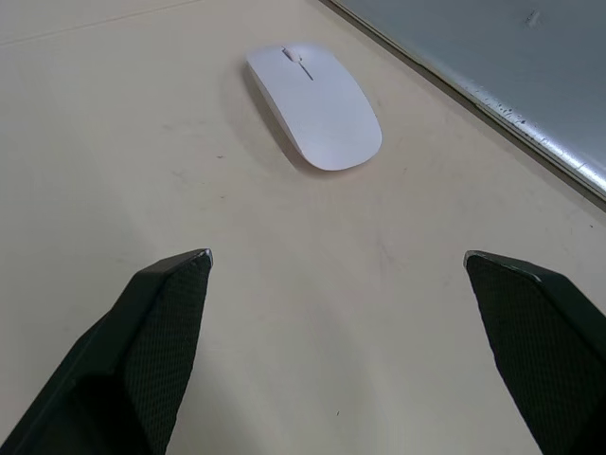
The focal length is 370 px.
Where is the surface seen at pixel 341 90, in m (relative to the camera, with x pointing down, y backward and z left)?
(-0.084, -0.230, -0.024)

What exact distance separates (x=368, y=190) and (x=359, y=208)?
1.5cm

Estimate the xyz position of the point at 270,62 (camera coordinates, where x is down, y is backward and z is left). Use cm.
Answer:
(-10.3, -23.4, 2.0)

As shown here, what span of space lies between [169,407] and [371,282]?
0.123m

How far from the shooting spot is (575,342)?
0.061 metres

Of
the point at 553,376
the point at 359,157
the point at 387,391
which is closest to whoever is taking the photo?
the point at 553,376

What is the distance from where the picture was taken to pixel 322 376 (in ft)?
0.491

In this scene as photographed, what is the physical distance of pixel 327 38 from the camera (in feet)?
0.955

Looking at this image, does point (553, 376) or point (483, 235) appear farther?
point (483, 235)

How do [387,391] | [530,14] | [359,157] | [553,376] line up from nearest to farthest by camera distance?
1. [553,376]
2. [387,391]
3. [359,157]
4. [530,14]

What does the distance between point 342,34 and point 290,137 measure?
138 millimetres

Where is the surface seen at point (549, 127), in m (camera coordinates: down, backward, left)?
(-0.065, -0.241, -0.161)

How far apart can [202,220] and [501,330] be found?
0.147 metres

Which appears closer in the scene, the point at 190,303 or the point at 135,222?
the point at 190,303

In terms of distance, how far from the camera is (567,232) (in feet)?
0.672

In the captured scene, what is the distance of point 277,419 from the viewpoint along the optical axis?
0.450 ft

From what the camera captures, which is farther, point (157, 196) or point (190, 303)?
point (157, 196)

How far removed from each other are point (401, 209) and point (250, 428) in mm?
132

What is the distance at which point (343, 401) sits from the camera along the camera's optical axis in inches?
5.70

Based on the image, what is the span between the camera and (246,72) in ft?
0.855

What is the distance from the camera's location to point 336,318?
0.166 metres

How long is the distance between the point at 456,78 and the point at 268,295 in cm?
20.5

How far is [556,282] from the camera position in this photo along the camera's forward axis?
0.072 meters
